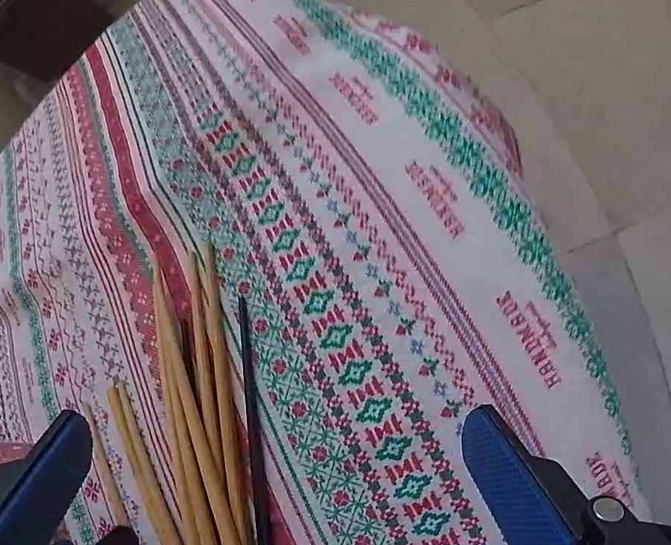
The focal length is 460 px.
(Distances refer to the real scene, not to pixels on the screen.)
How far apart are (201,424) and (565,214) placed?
0.378 metres

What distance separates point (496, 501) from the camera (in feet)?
0.302

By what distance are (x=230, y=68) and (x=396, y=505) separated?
0.250 meters

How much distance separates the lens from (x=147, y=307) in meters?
0.250

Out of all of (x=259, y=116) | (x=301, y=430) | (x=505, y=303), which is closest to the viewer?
(x=505, y=303)

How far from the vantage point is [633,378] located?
35.2 cm

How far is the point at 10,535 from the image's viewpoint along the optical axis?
0.058 meters

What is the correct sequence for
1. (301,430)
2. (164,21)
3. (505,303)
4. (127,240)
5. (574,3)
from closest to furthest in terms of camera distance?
(505,303)
(301,430)
(127,240)
(164,21)
(574,3)

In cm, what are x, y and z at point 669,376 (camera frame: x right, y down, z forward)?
(31.4, 9.0, 33.7)

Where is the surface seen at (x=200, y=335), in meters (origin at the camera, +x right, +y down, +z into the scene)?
(-0.068, 0.032, 0.225)

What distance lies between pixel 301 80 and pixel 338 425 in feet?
0.581

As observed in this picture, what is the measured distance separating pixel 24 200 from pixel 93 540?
293mm

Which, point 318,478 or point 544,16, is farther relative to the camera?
point 544,16

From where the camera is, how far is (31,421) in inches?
11.20

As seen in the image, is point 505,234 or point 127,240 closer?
point 505,234

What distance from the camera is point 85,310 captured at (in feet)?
0.899

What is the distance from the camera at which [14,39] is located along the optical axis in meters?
0.628

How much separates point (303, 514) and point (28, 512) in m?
0.140

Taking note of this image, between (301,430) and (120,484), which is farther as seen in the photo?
(120,484)

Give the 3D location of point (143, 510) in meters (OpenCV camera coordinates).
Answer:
(-0.106, 0.136, 0.221)

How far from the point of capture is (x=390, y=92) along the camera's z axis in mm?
216

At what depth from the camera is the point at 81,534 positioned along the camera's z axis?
0.781ft

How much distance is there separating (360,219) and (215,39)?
174mm
